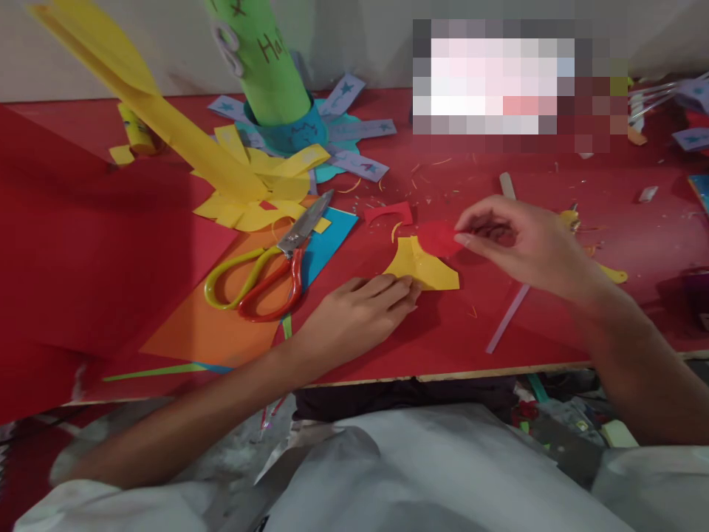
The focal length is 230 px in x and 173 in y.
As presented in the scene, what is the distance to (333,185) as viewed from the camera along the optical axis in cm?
33.4

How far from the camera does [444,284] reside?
0.277 meters

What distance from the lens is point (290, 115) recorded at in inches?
11.27

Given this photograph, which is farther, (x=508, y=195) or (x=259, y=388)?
(x=508, y=195)

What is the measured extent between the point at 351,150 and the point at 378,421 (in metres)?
0.513

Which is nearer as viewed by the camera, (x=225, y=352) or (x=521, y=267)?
(x=521, y=267)

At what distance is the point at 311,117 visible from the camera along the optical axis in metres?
0.306

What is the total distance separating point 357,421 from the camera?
1.101 feet

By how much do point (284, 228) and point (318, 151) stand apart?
147mm

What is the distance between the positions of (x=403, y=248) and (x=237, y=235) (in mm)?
215

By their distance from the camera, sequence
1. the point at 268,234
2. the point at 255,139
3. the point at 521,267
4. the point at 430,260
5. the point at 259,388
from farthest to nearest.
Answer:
the point at 255,139
the point at 268,234
the point at 430,260
the point at 259,388
the point at 521,267

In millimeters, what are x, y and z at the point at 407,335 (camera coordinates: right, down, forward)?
(64, 109, 273)

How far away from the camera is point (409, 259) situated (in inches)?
11.62

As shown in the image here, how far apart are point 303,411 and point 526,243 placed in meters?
0.485

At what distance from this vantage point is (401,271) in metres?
0.294

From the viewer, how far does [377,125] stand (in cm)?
35.1

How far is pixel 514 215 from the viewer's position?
0.601 feet

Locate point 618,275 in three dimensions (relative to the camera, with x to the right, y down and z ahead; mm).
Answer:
(321, 15, 251)

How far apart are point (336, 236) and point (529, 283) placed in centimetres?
22.5

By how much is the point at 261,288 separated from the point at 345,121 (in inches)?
13.50

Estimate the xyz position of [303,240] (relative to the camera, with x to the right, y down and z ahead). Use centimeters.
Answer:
(-6.4, -4.4, 30.9)

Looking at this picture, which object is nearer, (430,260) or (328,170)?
(430,260)

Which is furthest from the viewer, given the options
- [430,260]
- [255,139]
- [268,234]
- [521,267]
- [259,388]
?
[255,139]
